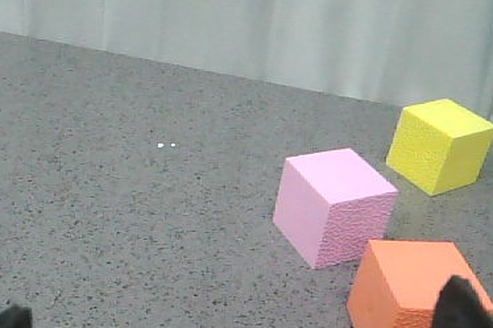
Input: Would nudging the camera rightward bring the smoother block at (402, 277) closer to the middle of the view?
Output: yes
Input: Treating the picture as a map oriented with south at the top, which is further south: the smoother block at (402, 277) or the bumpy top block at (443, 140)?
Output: the bumpy top block
